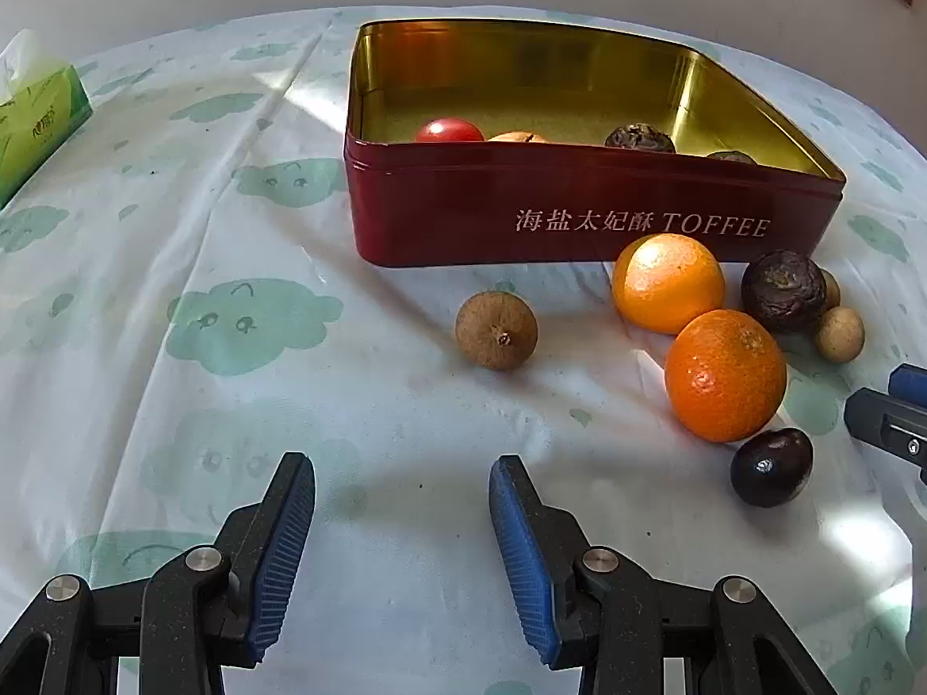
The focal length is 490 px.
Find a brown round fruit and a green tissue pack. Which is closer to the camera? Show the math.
Brown round fruit: at (496, 329), depth ≈ 14.0 cm
Green tissue pack: at (32, 100), depth ≈ 26.1 cm
Comparison: 14.0 < 26.1
Closer: brown round fruit
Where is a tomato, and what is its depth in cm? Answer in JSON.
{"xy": [446, 129], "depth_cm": 20.1}
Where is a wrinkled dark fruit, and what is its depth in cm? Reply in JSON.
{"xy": [782, 286], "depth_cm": 14.6}
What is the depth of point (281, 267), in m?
0.187
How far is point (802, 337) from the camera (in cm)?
15.6
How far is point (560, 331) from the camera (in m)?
0.163
